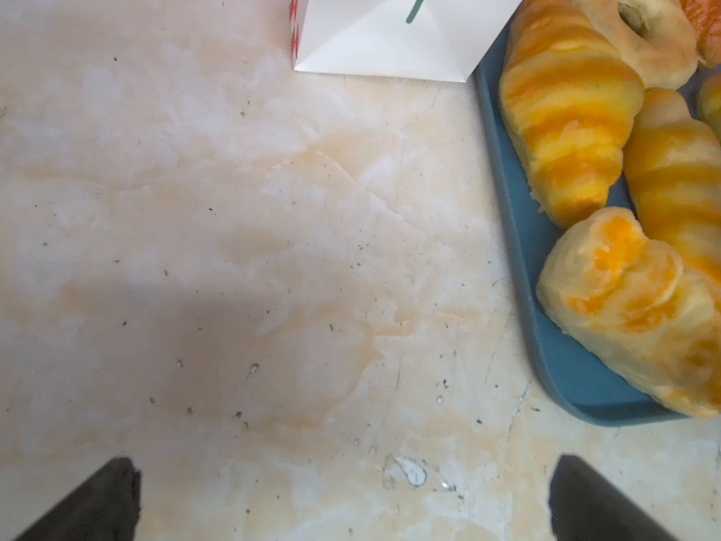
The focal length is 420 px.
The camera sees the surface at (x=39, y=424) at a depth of 0.163 m.
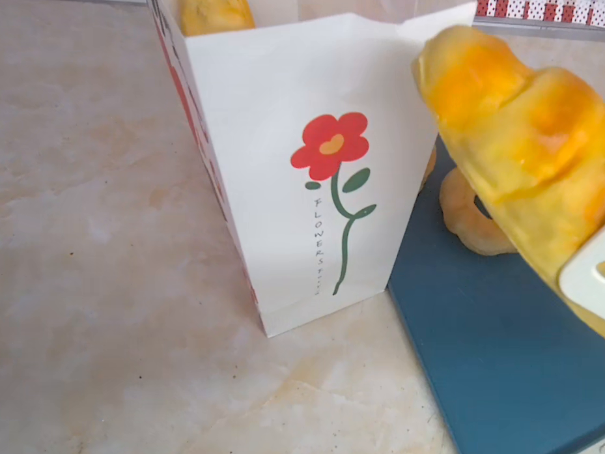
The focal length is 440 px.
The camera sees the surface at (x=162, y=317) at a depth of 0.396 m.
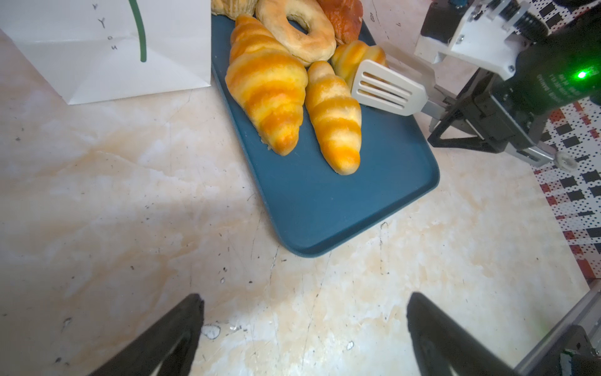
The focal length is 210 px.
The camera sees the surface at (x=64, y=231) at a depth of 0.143 m.
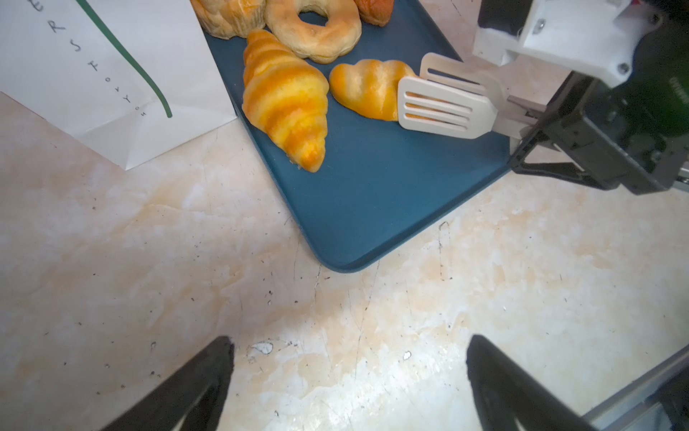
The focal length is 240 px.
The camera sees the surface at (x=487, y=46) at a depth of 0.171 m.
